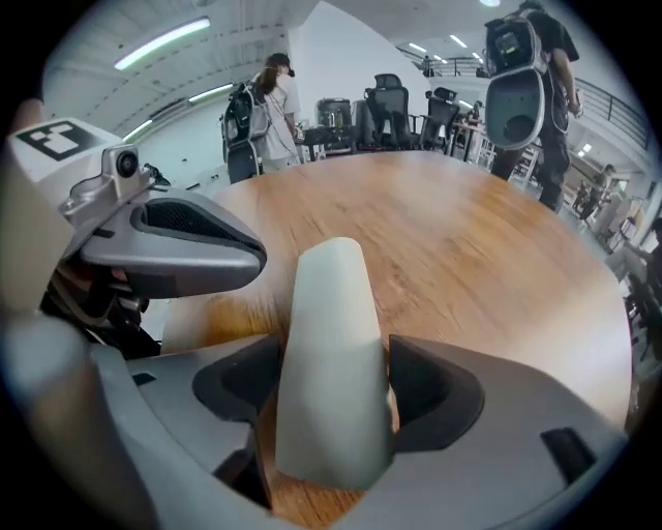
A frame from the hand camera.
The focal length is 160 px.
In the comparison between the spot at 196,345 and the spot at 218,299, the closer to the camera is the spot at 196,345.
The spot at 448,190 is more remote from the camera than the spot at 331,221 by 61 millimeters.
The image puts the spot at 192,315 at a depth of 131 millimeters.
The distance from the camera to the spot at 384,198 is 258 millimeters.
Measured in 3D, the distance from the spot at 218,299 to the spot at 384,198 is 288 millimeters.
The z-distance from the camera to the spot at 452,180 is 327 millimeters.
